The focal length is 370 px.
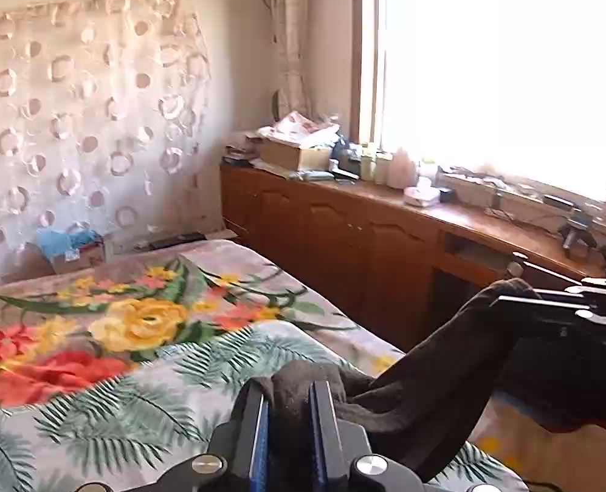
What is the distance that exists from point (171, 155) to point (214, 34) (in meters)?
0.806

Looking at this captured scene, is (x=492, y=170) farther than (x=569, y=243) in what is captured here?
Yes

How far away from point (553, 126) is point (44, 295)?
7.194ft

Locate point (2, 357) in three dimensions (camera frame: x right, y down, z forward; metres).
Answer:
(-0.864, 0.282, 0.786)

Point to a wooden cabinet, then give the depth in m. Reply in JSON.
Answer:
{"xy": [360, 246], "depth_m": 1.672}

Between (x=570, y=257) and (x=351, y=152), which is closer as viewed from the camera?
(x=570, y=257)

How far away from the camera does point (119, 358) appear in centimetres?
86.7

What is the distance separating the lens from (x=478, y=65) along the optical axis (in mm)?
1570

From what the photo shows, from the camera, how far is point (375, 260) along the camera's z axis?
63.94 inches

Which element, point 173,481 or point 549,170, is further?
point 549,170

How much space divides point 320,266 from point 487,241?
2.836 ft

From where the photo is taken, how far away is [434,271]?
4.734 feet

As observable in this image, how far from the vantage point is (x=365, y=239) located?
164.2 cm

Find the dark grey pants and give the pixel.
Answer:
(421, 404)

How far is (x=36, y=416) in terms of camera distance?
0.352 metres

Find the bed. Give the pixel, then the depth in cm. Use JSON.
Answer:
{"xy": [105, 416], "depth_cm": 37.5}

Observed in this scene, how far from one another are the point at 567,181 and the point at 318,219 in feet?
3.987

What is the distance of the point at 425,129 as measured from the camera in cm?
185.1

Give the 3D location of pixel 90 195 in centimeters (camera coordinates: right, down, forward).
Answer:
(-114.9, -31.4, 181.2)

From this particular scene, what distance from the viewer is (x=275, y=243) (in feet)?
6.792
